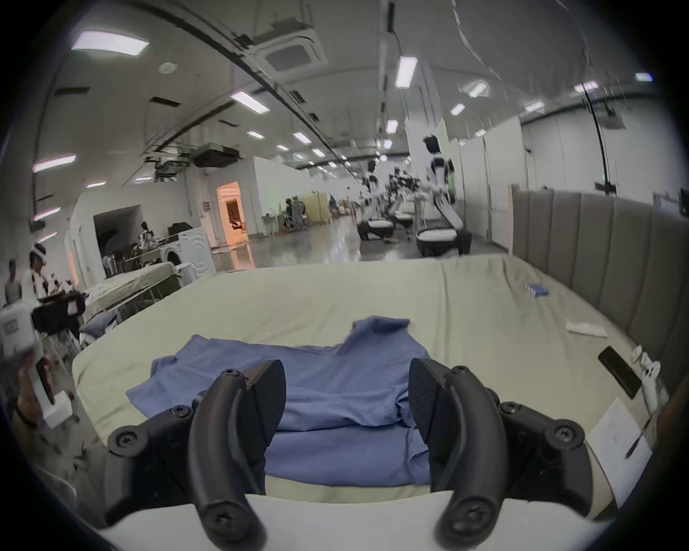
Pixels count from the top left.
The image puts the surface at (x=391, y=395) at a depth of 29 centimeters.
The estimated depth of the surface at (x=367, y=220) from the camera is 394 centimeters.
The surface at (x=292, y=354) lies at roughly 42 centimeters from the camera.
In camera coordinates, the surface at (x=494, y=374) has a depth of 28 centimeters.
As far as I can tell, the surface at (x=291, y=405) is 29 centimeters from the camera.
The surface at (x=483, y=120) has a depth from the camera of 579 centimeters.
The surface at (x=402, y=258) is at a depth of 262 centimeters.
